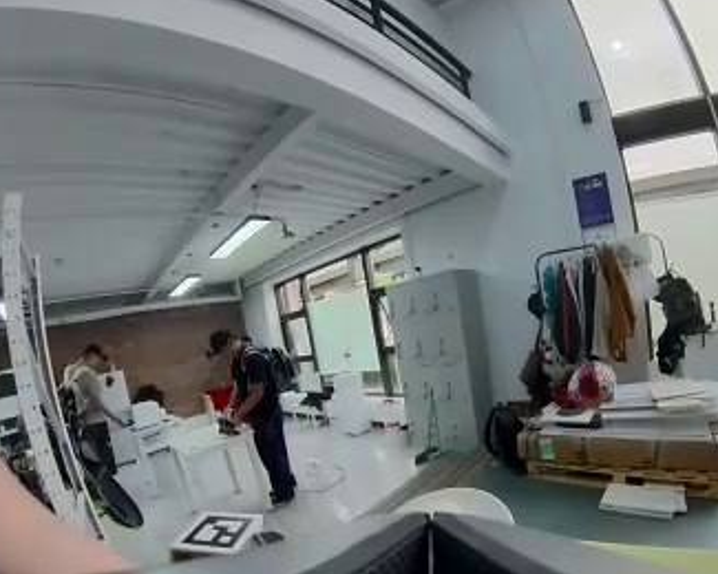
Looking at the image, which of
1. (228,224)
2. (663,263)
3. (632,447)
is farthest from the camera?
(228,224)

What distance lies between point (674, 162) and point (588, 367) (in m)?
2.182

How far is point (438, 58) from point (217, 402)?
6.372m

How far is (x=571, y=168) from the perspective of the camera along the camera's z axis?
102.17 inches

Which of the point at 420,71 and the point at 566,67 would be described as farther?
the point at 566,67

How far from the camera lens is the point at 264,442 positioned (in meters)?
2.717

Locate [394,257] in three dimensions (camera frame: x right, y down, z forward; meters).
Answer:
(0.466, -0.408, 4.544)

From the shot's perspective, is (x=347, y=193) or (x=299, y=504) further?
(x=347, y=193)

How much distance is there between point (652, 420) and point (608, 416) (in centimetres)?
25.9

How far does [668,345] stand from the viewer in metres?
1.726

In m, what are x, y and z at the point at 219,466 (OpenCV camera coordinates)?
(-1.875, 2.194, 3.850)

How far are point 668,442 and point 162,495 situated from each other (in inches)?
186.86

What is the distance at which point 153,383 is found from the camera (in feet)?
18.322

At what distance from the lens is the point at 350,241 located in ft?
16.334

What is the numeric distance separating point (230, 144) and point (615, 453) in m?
3.304

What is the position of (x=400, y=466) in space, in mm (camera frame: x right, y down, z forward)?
(362, 1763, 2953)

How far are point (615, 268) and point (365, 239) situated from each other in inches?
131.15

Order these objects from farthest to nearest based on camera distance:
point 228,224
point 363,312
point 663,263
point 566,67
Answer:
point 363,312 > point 228,224 > point 566,67 > point 663,263

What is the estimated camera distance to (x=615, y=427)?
1.397 meters

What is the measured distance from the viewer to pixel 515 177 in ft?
9.837

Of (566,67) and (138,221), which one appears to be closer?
(566,67)

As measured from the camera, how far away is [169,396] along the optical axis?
5681 mm

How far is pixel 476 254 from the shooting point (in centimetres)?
334.1
